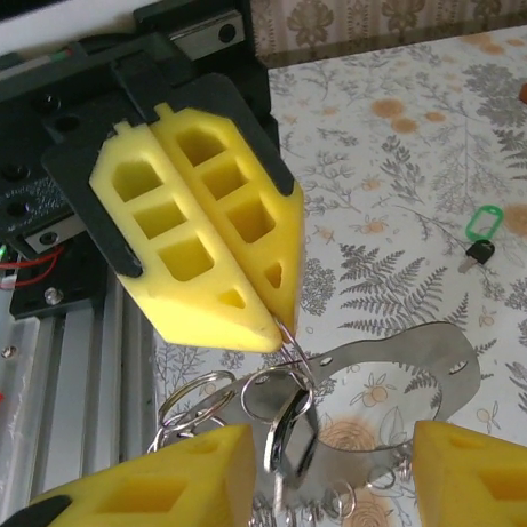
Is the small dark key near (481, 250) at a distance of less than 7 inches from the tips of the gripper fingers? (yes/no) -> no
